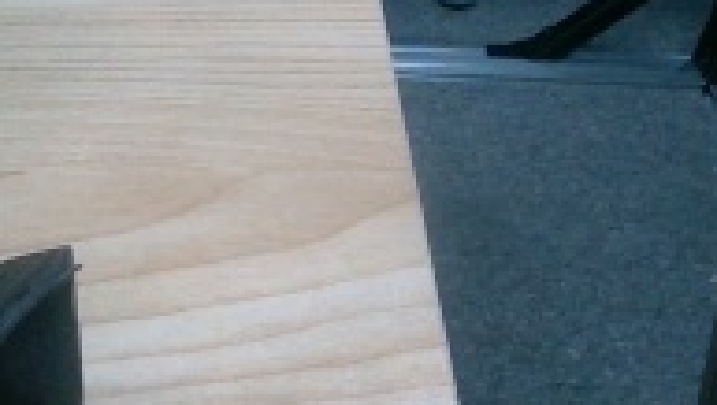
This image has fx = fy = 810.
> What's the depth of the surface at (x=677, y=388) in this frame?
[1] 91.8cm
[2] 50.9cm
1
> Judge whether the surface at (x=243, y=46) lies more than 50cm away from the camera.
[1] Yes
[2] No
2
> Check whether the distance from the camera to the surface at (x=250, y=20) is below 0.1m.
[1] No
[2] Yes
1
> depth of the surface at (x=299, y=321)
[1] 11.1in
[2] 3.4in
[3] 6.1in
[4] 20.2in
3
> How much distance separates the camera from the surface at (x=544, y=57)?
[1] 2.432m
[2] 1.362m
2
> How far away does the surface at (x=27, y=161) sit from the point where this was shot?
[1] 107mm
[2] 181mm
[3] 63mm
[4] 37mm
2
